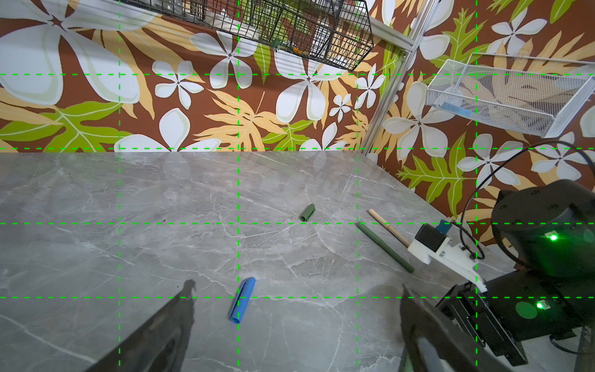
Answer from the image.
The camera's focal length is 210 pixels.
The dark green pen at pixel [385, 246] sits 0.446 metres from the camera.
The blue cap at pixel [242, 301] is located 0.217 metres from the end effector's fingertips.
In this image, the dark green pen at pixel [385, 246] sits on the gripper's right.
